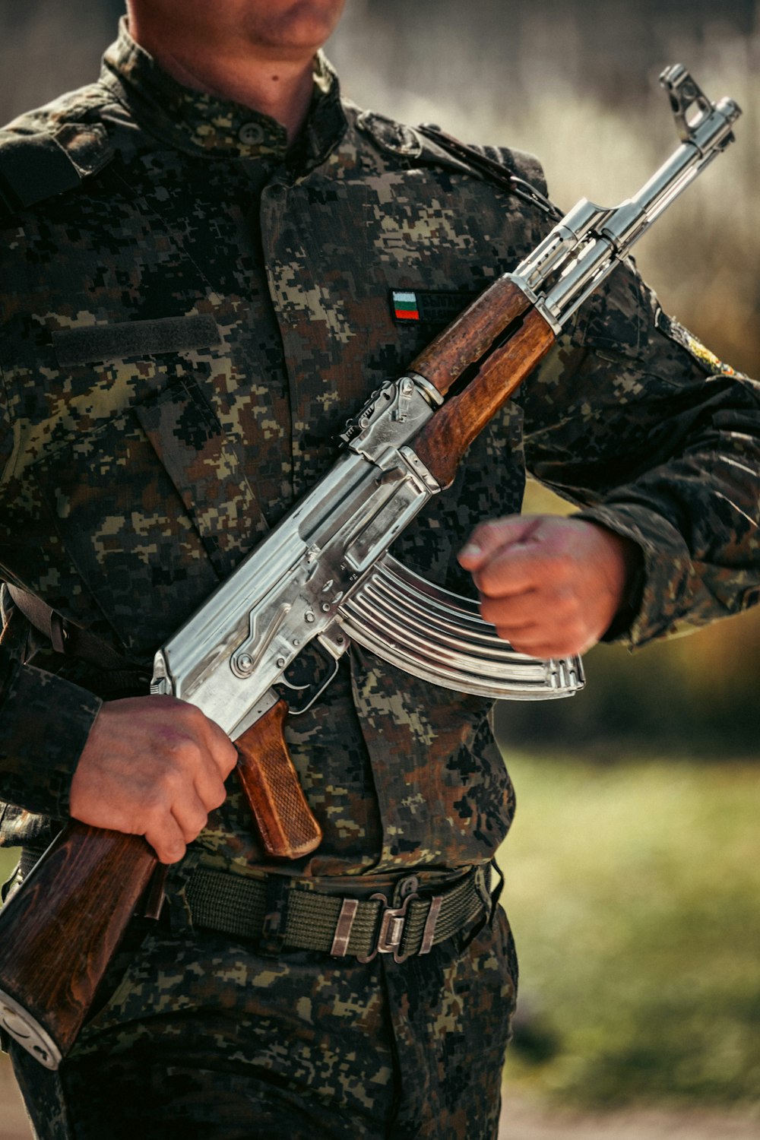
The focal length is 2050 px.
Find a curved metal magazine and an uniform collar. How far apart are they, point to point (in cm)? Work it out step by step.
Curved metal magazine: at (448, 638), depth ≈ 159.6 cm
Uniform collar: at (216, 113), depth ≈ 157.4 cm
Gap in the image plane ≈ 44.2 cm
Depth gap = 159.6 - 157.4 = 2.2 cm
Total distance = sqrt(gap in the image plane^2 + depth gap^2) = sqrt(44.2^2 + 2.2^2) = 44.3 cm
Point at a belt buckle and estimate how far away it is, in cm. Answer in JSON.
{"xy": [390, 929], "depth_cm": 154.6}
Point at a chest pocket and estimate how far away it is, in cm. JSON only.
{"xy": [152, 512], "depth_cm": 152.6}
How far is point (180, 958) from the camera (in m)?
1.495
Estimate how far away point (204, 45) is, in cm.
157.8
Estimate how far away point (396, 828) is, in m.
1.525
